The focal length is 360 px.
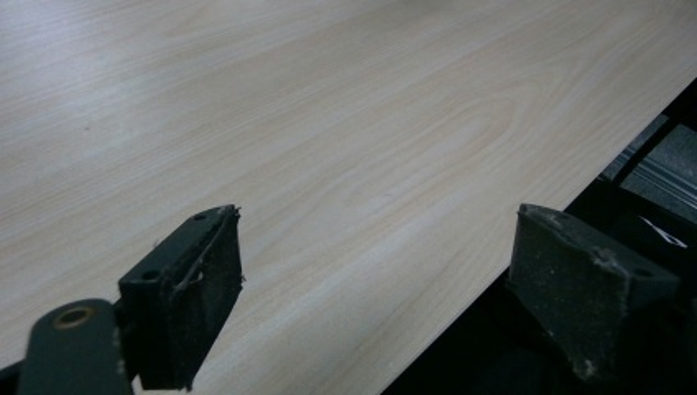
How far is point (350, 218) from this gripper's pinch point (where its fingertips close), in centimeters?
4.6

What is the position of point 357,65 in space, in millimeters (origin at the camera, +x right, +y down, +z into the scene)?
(6, -84, 227)

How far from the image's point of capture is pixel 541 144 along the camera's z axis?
198 millimetres

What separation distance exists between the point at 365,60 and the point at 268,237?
5.52 inches

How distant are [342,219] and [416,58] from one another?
5.39 inches

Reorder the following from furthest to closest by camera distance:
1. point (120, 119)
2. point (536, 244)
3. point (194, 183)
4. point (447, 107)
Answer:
point (447, 107) > point (120, 119) > point (194, 183) > point (536, 244)

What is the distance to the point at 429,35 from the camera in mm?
255

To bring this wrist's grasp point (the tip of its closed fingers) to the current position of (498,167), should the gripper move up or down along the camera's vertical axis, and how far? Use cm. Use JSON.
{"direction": "up", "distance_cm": 2.3}

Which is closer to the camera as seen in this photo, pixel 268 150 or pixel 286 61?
pixel 268 150

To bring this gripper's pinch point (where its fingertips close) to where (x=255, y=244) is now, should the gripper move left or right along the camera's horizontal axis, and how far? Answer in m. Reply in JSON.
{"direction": "left", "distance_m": 0.048}

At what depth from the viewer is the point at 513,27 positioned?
27.2cm

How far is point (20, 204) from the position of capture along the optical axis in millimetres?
150

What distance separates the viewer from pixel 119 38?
224 millimetres

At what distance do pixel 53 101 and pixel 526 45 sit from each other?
0.985 ft

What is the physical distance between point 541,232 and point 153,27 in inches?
10.26

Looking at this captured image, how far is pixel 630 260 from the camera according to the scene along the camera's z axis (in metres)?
0.065

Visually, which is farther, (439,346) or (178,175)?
(178,175)

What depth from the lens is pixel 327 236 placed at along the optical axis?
0.153m

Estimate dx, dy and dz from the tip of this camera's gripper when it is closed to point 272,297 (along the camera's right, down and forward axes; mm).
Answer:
(-39, 30, 22)

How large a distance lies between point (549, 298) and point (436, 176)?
0.103 metres

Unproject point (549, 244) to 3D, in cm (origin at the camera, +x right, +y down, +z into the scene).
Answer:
(4.5, 1.0, 7.9)

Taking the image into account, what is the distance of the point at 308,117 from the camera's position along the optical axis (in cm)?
19.4

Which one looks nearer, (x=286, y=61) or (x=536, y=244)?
(x=536, y=244)

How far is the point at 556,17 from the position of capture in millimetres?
287

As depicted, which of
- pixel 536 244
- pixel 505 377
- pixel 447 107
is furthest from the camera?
pixel 447 107

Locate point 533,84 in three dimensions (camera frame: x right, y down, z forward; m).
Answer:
(0.120, -0.073, 0.230)

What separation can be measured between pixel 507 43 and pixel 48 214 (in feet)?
0.951
